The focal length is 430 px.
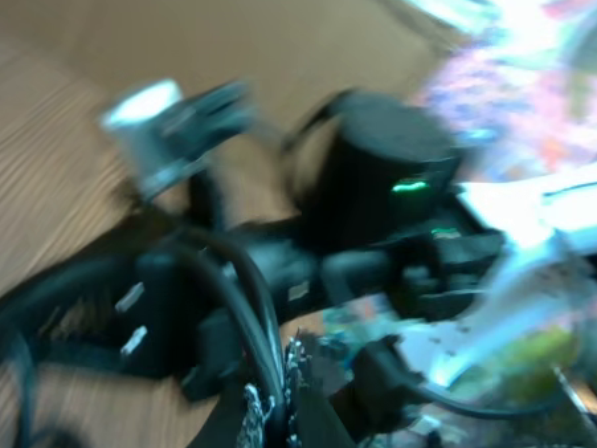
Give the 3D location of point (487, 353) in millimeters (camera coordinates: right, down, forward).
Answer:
(181, 124, 418)

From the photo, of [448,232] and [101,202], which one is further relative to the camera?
[101,202]

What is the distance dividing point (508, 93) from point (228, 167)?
0.559 m

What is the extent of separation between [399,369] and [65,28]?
0.798 metres

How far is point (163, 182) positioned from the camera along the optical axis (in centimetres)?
17.9

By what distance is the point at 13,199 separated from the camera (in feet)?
1.647

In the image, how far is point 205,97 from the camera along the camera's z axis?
183 millimetres

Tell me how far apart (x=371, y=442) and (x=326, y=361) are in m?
0.141

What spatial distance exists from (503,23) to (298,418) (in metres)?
0.847

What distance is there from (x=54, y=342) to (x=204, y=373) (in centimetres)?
6.2

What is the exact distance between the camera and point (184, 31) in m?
0.780

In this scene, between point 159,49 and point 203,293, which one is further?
point 159,49

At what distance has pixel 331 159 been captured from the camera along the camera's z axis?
0.659ft

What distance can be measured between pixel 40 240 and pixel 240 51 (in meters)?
0.501

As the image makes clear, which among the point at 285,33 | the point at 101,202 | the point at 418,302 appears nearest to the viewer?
the point at 418,302

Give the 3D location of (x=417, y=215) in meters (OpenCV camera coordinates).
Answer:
(0.060, -0.004, 0.219)

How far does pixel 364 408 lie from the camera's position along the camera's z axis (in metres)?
0.444

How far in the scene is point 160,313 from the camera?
0.591 ft

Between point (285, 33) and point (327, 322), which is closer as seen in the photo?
point (327, 322)

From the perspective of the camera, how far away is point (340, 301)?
0.237m

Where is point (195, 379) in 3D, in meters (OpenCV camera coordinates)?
(-0.043, 0.065, 0.178)

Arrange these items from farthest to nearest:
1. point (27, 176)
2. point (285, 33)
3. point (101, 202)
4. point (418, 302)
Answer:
1. point (285, 33)
2. point (101, 202)
3. point (27, 176)
4. point (418, 302)

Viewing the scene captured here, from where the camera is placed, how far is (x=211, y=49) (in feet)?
2.614
